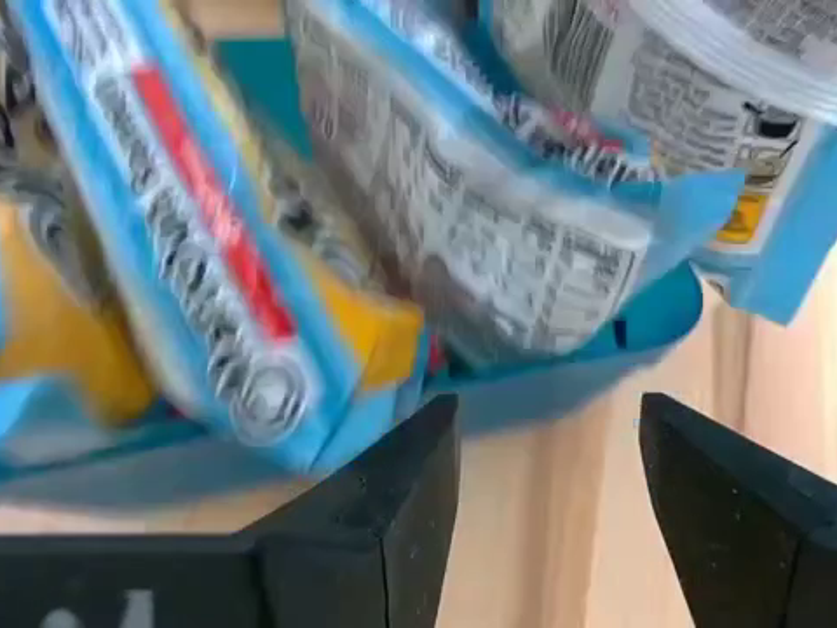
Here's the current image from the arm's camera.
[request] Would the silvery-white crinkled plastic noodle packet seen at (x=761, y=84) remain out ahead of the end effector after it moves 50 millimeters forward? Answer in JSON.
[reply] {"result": false}
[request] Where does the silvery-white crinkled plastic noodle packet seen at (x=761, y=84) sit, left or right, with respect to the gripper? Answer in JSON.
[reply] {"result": "right"}
